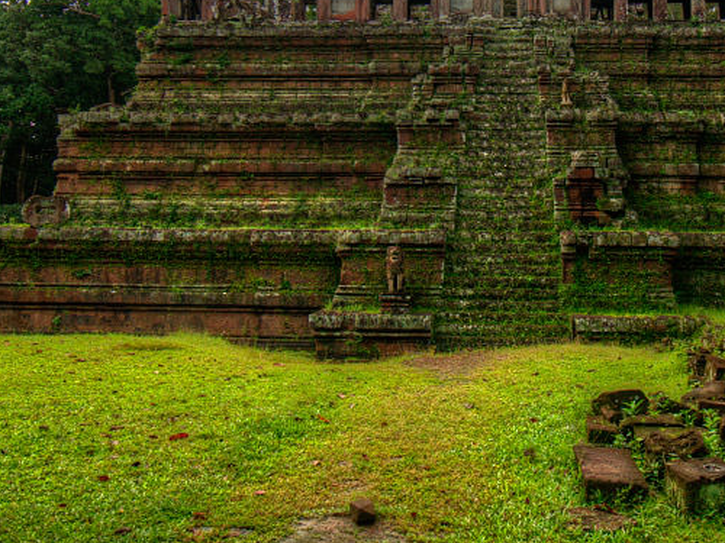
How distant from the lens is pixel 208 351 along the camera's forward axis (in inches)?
389

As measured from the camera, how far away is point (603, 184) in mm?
10484

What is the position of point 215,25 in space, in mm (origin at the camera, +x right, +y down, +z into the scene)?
(-3460, -6053, 17543)

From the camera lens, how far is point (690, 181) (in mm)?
11774

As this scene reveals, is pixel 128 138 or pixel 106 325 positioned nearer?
pixel 106 325

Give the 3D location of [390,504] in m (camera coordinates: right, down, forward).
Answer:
(0.22, 1.34, 4.54)

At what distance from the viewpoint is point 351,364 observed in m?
9.33

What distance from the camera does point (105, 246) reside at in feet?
40.9

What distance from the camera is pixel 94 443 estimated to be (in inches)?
229

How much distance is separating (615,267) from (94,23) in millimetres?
32583

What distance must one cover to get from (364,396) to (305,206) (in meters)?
6.61

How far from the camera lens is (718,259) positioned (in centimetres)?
1001

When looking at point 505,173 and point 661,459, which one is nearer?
point 661,459

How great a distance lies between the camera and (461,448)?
5.46 m

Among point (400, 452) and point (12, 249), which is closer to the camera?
point (400, 452)

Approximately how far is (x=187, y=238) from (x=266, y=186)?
244 cm

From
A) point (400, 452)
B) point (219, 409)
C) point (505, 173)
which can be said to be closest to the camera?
point (400, 452)

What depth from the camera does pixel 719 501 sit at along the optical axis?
3.91 m

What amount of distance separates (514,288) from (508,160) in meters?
3.23

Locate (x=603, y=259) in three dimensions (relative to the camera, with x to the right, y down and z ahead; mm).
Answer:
(3484, -164, 9853)

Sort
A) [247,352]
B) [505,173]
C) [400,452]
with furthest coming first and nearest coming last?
1. [505,173]
2. [247,352]
3. [400,452]

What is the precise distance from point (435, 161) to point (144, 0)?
26824mm

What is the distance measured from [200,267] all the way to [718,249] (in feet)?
26.2
